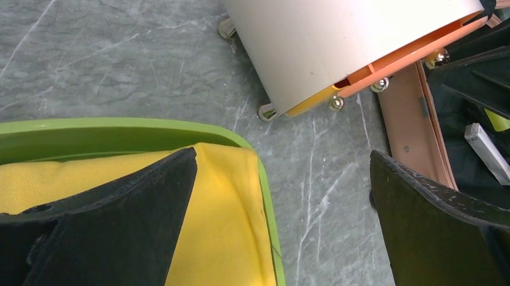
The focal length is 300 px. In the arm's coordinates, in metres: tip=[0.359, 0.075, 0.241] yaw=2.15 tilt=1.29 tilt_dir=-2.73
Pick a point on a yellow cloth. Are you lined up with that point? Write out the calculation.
Yellow cloth: pixel (221, 254)
Going straight down, the gripper lands at: (202, 189)
Offset right in the image ≈ 0.022 m
Offset up in the image ≈ -0.054 m
Image right, in the arm's axes = (cos(yaw), sin(yaw)) = (cos(2.15), sin(2.15)) = (-0.547, 0.837)
Image up, in the arm's axes = (-sin(yaw), cos(yaw)) = (-0.837, -0.547)
Move = offset right × image right + offset up × image up = 0.022 × (-0.547, 0.837) + (-0.054) × (-0.837, -0.547) = (0.033, 0.048) m
Goal = tip + move = (0.359, 0.075) + (0.033, 0.048) = (0.392, 0.123) m
Distance to move = √(0.033² + 0.048²) = 0.058 m
Lined up (within 0.02 m)? 0.058 ≥ 0.02, so no
